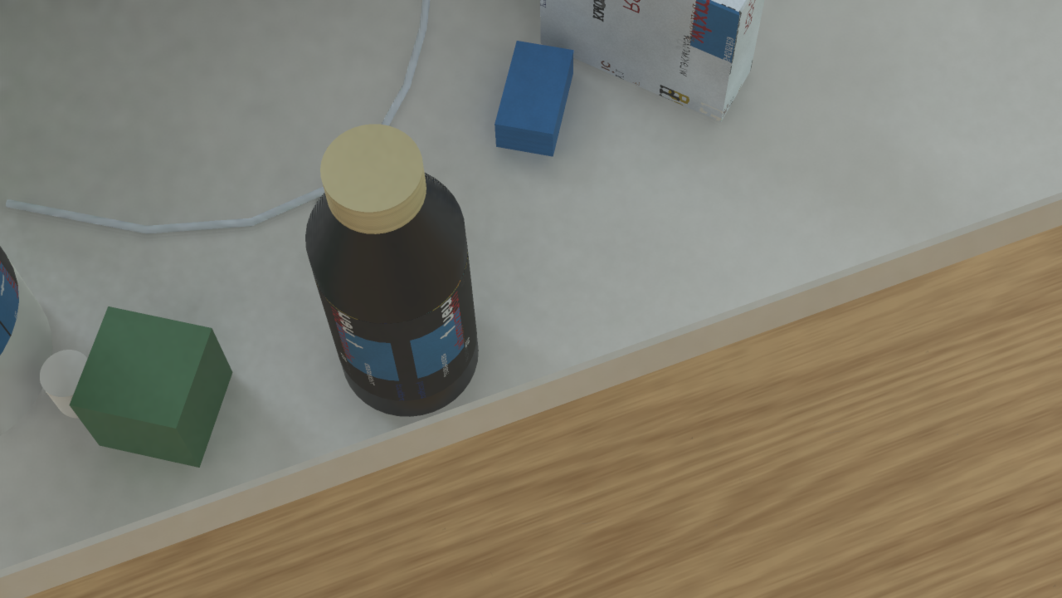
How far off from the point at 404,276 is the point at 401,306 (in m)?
0.012

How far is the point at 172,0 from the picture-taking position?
639 mm

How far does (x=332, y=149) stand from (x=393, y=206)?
0.027 meters

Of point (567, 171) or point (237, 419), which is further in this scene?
point (567, 171)

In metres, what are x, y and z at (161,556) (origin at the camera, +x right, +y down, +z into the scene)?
(-0.312, 0.217, 1.299)

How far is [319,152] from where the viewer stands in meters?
0.605

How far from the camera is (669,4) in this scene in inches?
22.07

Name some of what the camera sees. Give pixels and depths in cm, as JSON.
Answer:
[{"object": "block", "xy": [534, 98], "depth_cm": 59.5}, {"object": "bottle", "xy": [392, 273], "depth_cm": 46.6}]

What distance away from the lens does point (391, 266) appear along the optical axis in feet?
1.523

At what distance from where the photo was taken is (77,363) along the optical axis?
1.785ft

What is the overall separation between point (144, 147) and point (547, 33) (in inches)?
6.54

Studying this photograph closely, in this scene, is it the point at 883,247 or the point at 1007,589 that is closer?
the point at 883,247

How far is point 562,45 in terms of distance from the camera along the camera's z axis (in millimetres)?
619

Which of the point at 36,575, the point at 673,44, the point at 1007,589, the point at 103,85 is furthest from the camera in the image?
the point at 1007,589

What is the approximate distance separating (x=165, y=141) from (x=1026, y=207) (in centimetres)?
33.7

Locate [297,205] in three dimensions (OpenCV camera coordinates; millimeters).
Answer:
(-90, -36, 593)

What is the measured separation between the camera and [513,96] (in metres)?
0.596

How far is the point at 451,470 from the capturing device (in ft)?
4.361
